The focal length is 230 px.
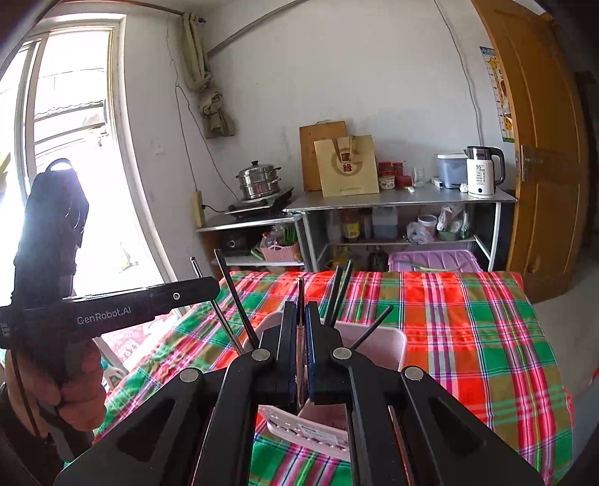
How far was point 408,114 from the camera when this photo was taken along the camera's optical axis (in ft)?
3.602

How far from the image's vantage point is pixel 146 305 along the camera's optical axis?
0.329 ft

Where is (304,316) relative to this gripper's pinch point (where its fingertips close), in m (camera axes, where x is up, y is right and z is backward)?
(0.004, 0.002, 0.018)

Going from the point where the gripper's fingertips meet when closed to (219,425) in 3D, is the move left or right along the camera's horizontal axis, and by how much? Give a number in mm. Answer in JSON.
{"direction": "left", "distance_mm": 22}

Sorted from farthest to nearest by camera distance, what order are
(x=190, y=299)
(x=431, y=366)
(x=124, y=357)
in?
(x=124, y=357) > (x=431, y=366) > (x=190, y=299)

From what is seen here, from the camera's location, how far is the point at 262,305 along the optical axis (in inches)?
19.52

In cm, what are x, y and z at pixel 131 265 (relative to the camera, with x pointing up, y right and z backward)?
(-23.8, -278.3, -313.1)

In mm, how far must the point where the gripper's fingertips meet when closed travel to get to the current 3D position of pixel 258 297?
413

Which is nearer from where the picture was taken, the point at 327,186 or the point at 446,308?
the point at 446,308

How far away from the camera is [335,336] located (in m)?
0.092

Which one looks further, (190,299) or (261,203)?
(261,203)

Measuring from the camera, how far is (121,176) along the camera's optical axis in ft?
3.278

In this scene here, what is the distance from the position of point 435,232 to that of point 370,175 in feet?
1.815

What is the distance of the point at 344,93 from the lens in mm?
1179

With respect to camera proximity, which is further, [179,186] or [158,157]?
[179,186]

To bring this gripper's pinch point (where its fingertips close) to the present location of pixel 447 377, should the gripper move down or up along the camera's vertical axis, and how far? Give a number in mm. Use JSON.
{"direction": "down", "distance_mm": 139}

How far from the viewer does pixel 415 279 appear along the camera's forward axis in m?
0.456

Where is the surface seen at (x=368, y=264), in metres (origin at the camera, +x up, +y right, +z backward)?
(-0.092, 0.481, -1.524)

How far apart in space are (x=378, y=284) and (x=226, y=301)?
355mm

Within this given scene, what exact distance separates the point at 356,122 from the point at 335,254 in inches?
34.77

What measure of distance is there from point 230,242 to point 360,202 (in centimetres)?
89.8

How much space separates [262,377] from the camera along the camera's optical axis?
0.071 m

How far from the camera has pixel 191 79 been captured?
1.132 m

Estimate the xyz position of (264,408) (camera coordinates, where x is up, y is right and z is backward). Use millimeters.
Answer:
(-153, -32, -185)

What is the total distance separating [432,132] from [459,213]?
1.697 ft

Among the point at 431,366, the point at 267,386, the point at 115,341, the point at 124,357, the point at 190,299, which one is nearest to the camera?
the point at 267,386

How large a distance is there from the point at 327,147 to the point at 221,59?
1.204m
